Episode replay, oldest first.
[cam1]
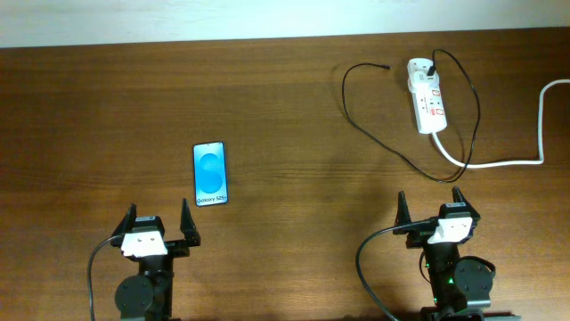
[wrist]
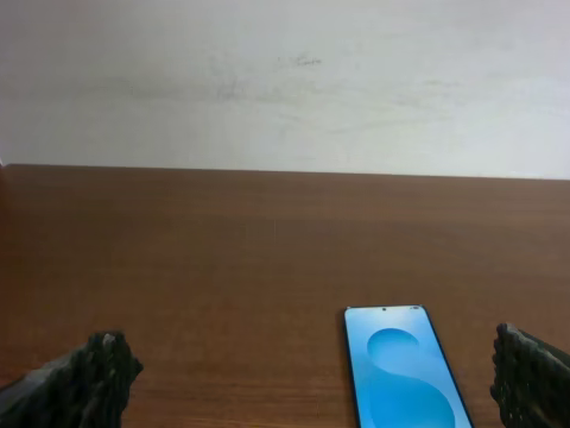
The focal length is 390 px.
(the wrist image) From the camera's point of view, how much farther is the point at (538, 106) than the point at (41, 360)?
The point at (538, 106) sits 0.215 m further back.
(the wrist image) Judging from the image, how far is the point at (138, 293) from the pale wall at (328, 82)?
Around 0.383 m.
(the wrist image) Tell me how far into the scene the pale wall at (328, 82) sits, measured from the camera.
Close to 0.563 m.
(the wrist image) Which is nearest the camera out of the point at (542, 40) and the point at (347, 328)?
The point at (347, 328).
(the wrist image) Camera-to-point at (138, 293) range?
About 0.380 m.
